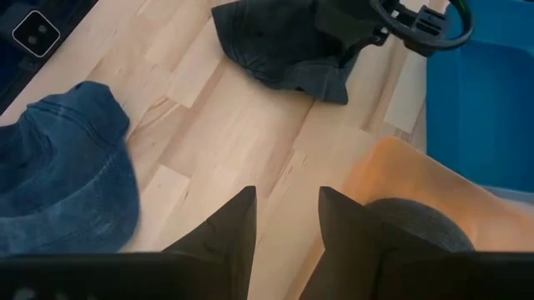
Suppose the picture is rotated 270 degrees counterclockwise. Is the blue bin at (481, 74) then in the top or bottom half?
Bottom

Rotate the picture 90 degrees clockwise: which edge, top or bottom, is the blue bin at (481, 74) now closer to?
Bottom

